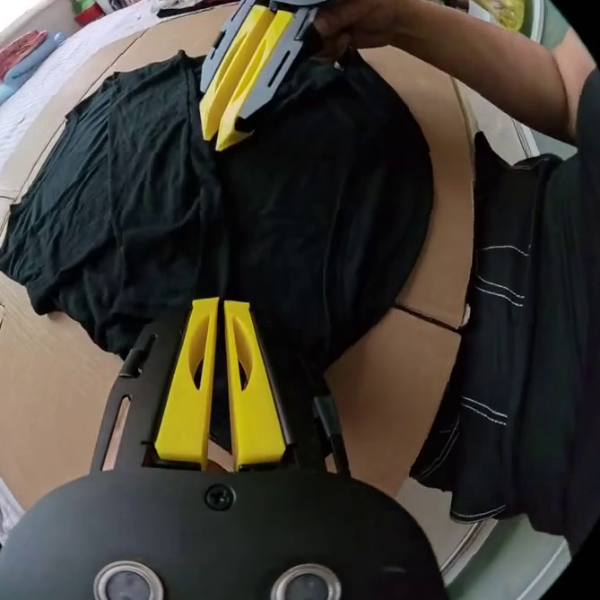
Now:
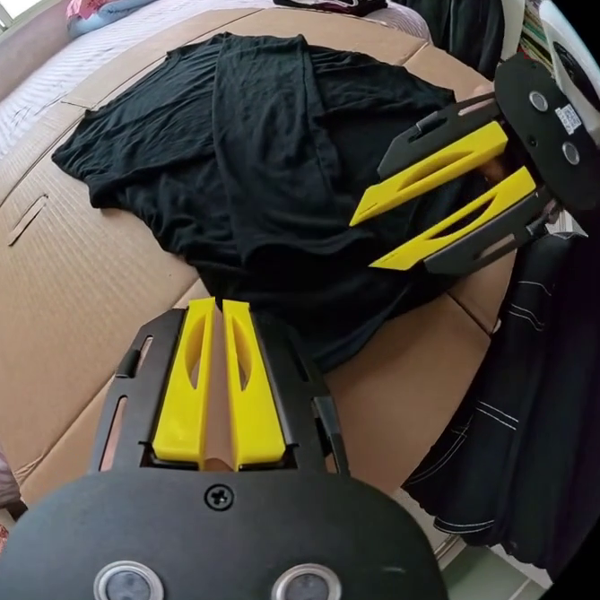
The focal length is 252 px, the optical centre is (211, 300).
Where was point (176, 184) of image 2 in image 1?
[97, 277]
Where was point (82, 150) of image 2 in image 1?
[16, 252]
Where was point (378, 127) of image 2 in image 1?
[278, 134]
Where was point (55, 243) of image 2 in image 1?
[23, 353]
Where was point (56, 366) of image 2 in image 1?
[61, 464]
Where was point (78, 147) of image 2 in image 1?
[13, 250]
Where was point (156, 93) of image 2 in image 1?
[63, 170]
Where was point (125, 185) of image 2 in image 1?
[57, 288]
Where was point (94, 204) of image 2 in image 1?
[40, 313]
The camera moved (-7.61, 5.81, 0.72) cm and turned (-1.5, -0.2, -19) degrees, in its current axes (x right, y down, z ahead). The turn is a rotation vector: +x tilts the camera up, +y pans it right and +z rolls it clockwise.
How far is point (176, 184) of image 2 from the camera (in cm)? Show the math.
Same point in image 1: (97, 277)
Lens distortion: too large to triangulate
Depth ~ 27.0 cm
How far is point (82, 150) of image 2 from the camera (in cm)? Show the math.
Same point in image 1: (16, 252)
Lens distortion: too large to triangulate
Depth ~ 36.1 cm
